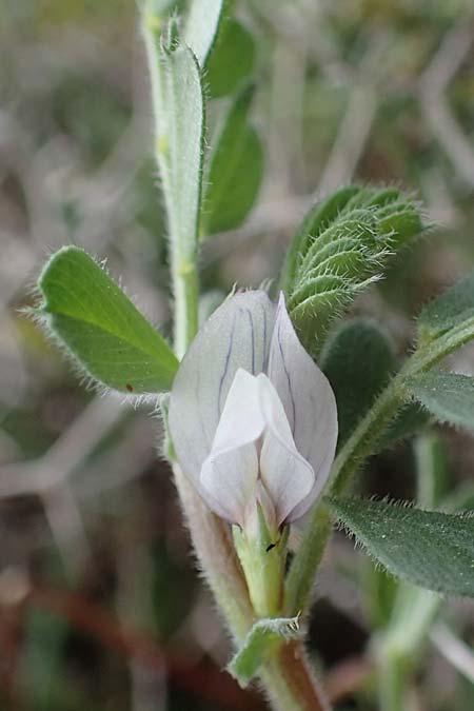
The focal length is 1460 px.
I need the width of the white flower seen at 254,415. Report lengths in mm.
7
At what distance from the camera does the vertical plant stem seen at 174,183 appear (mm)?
73
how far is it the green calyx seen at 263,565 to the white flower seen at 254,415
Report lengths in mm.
9
